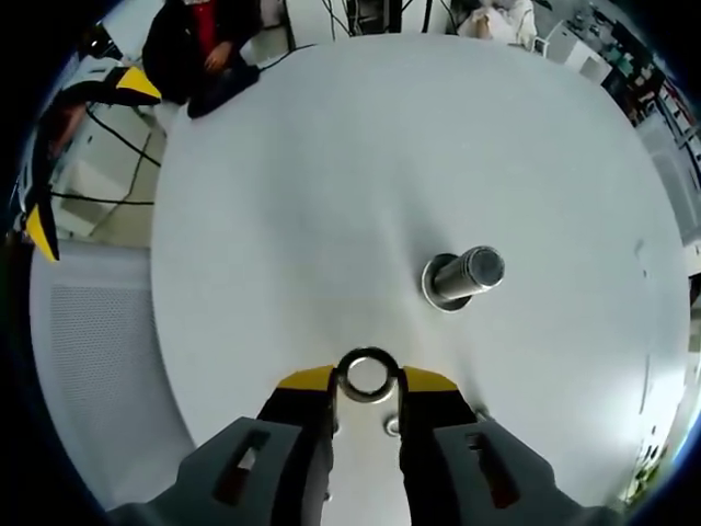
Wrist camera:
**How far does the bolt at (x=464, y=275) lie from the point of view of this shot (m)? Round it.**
0.09 m.

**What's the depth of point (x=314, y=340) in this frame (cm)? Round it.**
15 cm.

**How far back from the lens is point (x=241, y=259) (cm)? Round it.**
16 cm.

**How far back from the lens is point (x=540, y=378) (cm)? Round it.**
13 cm.

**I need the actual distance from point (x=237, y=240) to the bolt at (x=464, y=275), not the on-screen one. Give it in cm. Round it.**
16 cm.

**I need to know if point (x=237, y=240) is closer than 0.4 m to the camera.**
Yes.

